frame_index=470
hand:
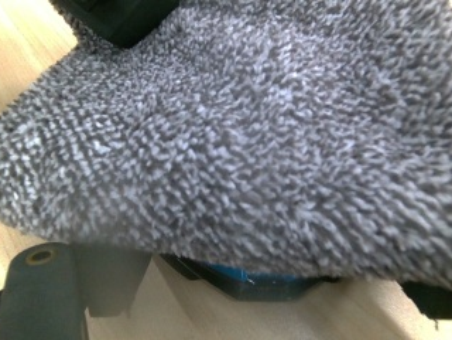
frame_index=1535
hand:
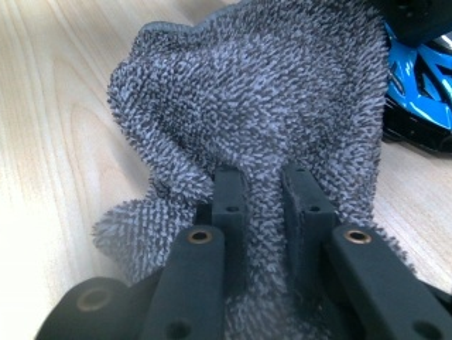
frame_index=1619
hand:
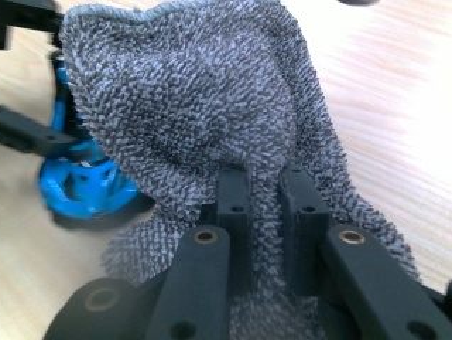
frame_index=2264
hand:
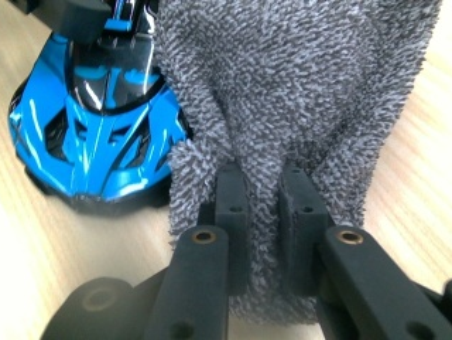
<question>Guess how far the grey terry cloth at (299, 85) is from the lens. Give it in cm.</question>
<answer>8.7 cm.</answer>
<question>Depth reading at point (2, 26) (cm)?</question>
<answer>16.0 cm.</answer>
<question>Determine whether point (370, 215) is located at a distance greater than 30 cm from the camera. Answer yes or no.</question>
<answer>No.</answer>
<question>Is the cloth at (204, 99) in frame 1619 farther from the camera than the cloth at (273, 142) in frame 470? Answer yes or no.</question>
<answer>Yes.</answer>
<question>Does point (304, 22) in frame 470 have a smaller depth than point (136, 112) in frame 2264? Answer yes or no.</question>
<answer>Yes.</answer>
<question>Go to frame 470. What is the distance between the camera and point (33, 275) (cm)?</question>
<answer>6.3 cm.</answer>
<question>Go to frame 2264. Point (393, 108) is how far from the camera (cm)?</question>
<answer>9.2 cm.</answer>
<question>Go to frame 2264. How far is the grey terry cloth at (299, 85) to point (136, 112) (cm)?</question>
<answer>6.0 cm.</answer>
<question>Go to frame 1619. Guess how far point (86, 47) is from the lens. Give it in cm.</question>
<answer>9.2 cm.</answer>
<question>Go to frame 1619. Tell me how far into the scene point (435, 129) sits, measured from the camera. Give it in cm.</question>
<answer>20.4 cm.</answer>
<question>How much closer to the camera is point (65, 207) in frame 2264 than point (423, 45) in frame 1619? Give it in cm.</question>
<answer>13.1 cm.</answer>
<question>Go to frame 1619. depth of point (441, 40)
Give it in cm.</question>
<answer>25.7 cm.</answer>
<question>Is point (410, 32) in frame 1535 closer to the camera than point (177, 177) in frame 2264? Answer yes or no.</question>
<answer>No.</answer>
